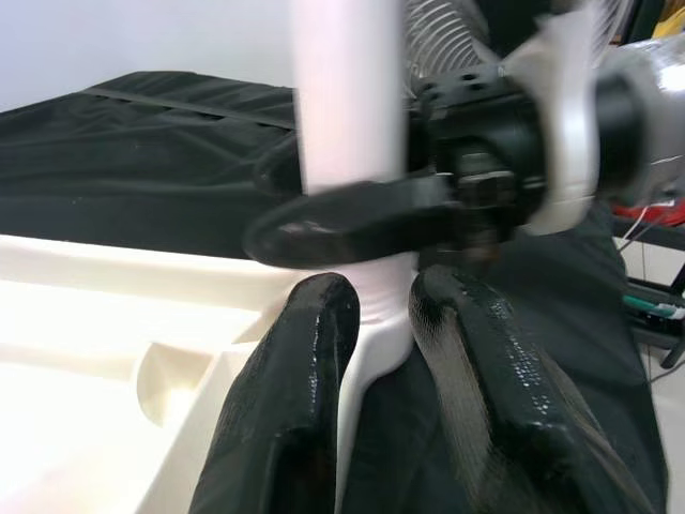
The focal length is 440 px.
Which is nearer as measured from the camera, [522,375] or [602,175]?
[522,375]

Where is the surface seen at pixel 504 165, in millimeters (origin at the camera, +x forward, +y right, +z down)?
(137, 53, -30)

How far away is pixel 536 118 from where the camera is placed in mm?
138

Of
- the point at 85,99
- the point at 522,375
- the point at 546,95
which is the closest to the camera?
the point at 522,375

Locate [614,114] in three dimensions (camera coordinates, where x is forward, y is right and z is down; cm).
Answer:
(13.9, 9.1, -4.8)

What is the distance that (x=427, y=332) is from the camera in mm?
88

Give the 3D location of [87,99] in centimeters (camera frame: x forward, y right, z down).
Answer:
(60.9, -35.8, -22.9)

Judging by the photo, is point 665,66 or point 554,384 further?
point 665,66

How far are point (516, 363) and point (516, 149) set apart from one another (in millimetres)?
96

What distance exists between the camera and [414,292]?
0.321 ft

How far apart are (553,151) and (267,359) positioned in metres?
0.12

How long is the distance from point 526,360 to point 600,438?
14 millimetres

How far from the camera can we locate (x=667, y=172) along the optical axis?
143 mm

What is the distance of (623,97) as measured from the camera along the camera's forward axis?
139 mm

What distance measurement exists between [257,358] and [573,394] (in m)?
0.05

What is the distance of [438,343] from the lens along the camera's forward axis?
0.264 ft

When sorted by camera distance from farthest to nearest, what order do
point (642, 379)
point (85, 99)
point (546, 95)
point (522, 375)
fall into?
point (85, 99) > point (642, 379) > point (546, 95) > point (522, 375)

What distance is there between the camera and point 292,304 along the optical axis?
0.275ft

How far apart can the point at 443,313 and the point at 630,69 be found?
126 millimetres

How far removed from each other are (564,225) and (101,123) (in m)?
0.60

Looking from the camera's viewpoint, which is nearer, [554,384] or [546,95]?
[554,384]

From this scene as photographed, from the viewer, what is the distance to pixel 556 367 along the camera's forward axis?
0.06 meters

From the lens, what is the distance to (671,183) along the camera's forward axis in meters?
0.15
